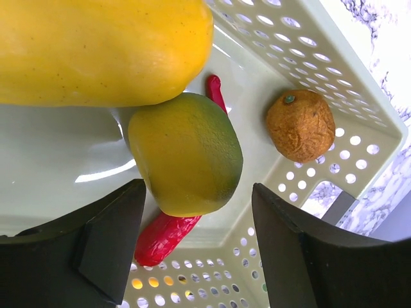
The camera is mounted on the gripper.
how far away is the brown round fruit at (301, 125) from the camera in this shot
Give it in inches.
7.4 in.
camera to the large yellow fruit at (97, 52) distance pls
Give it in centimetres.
8.3 cm.
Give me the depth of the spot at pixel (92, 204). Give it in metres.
0.104 m.
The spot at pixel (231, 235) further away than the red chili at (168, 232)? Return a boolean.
True
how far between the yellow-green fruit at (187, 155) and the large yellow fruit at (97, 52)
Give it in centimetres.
5.6 cm.
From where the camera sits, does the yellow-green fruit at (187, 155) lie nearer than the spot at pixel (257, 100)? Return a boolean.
True
